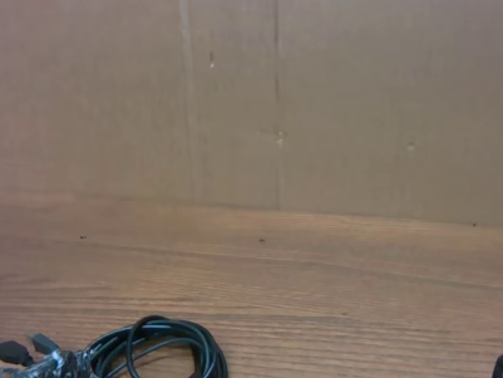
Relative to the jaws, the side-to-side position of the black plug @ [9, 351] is 22.3 cm left.
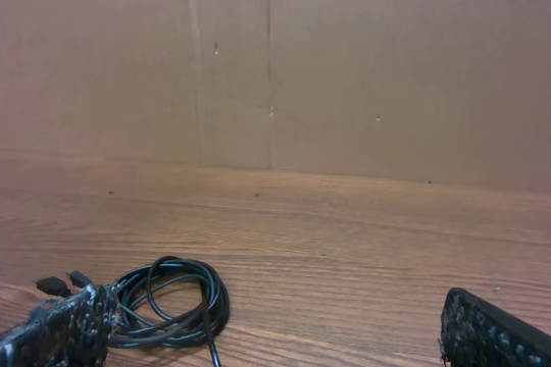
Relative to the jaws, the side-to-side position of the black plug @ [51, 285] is 25.5 cm left.
